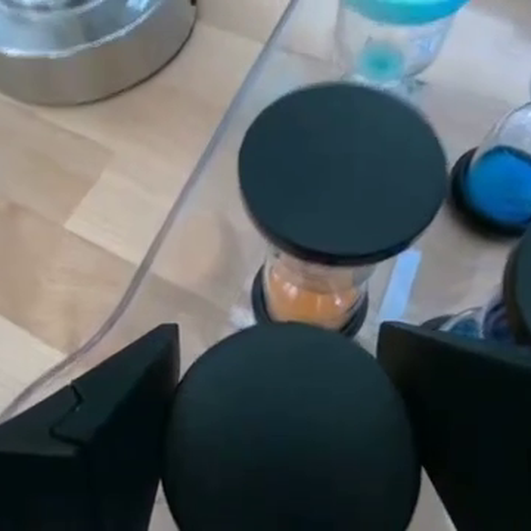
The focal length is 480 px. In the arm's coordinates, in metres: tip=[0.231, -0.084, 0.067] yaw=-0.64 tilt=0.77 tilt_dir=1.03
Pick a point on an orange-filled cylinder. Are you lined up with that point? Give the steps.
Orange-filled cylinder: pixel (338, 186)
Going straight down, the gripper lands at: (286, 345)
Offset right in the picture ~ 0.012 m
Offset up in the picture ~ 0.030 m
Picture right, in the arm's axes = (cos(yaw), sin(yaw)) = (cos(-0.64), sin(-0.64)) = (0.802, -0.597)
Picture up, in the arm's axes = (-sin(yaw), cos(yaw)) = (0.597, 0.802)
Move = offset right * picture right + offset up * picture up = 0.012 * (0.802, -0.597) + 0.030 * (0.597, 0.802) = (0.028, 0.017) m
Target = tip + move = (0.231, -0.084) + (0.028, 0.017) = (0.259, -0.067) m
Length of the move = sqrt(0.028**2 + 0.017**2) = 0.033 m
Lined up (within 0.02 m)? 0.033 >= 0.02, so no
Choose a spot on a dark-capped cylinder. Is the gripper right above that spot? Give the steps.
Dark-capped cylinder: pixel (285, 434)
Going straight down, the gripper lands at: (286, 345)
Offset right in the picture ~ -0.001 m
Offset up in the picture ~ -0.021 m
Picture right, in the arm's axes = (cos(yaw), sin(yaw)) = (cos(-0.64), sin(-0.64)) = (0.802, -0.597)
Picture up, in the arm's axes = (-sin(yaw), cos(yaw)) = (0.597, 0.802)
Move = offset right * picture right + offset up * picture up = -0.001 * (0.802, -0.597) + (-0.021) * (0.597, 0.802) = (-0.013, -0.016) m
Target = tip + move = (0.231, -0.084) + (-0.013, -0.016) = (0.218, -0.100) m
Length of the move = sqrt((-0.013)**2 + (-0.016)**2) = 0.021 m
Lined up (within 0.02 m)? 0.021 >= 0.02, so no
